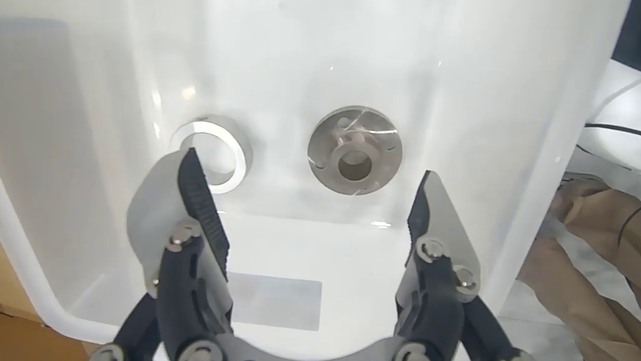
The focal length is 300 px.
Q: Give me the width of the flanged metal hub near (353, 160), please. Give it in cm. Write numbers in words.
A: six centimetres
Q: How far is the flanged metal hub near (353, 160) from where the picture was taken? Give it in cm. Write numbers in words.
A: eighteen centimetres
